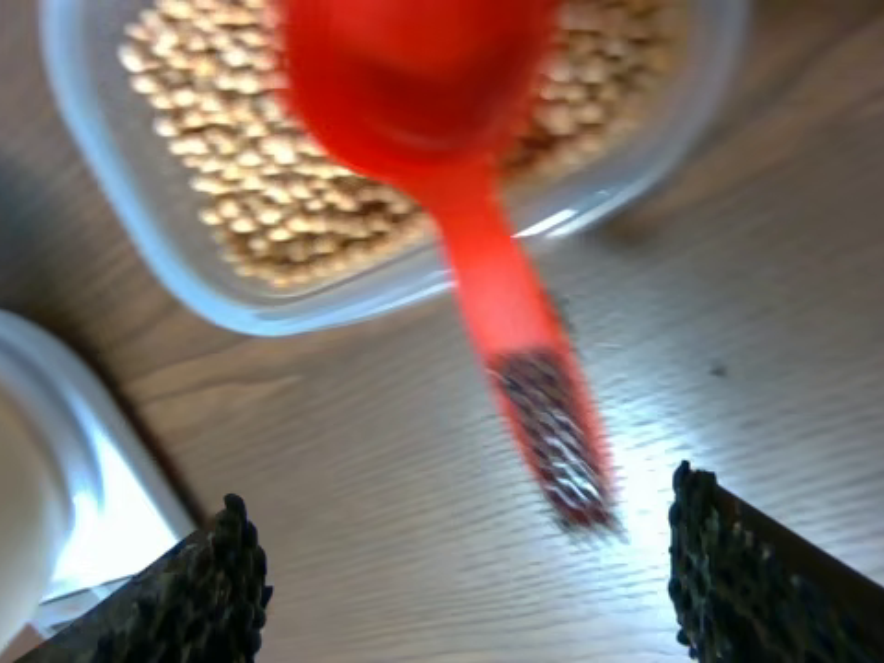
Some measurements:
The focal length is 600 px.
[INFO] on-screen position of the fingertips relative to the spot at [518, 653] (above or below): above
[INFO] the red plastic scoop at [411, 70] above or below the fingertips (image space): above
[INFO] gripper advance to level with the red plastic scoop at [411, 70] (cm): 8.9
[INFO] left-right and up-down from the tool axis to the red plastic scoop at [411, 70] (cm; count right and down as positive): -0.9, -6.8
